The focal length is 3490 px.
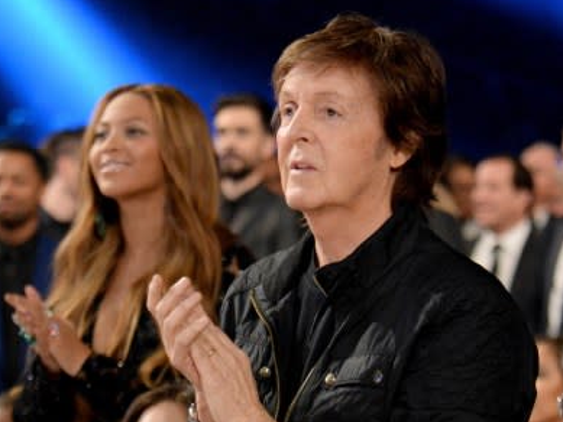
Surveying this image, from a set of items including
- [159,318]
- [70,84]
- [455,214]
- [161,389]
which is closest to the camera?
[159,318]

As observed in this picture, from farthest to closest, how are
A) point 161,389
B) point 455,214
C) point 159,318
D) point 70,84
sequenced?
point 70,84 → point 455,214 → point 161,389 → point 159,318

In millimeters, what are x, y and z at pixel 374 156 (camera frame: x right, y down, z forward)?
(139, -82, 5248)

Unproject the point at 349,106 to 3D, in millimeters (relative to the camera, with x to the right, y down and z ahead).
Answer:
(101, -156, 5190)

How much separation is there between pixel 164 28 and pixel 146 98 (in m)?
15.0

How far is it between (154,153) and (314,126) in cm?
308

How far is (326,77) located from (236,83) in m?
18.3

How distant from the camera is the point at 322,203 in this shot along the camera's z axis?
5196 millimetres

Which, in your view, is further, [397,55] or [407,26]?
[407,26]

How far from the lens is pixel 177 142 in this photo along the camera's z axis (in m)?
8.27

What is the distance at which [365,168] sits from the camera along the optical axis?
5.22 meters

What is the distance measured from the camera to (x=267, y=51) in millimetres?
23386

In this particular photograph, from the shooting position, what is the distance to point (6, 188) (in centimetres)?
1286

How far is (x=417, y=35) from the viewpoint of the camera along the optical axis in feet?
17.6

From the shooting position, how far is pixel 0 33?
2258 centimetres

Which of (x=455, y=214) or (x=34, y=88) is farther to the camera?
(x=34, y=88)

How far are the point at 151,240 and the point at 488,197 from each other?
24.3 feet

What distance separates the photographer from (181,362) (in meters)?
5.02

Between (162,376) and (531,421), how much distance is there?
11.0ft

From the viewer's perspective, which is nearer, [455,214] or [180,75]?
[455,214]

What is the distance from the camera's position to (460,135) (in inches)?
896

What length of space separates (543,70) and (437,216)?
9.41 meters

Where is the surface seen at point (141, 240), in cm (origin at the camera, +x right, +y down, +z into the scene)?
(-33, 7, 825)
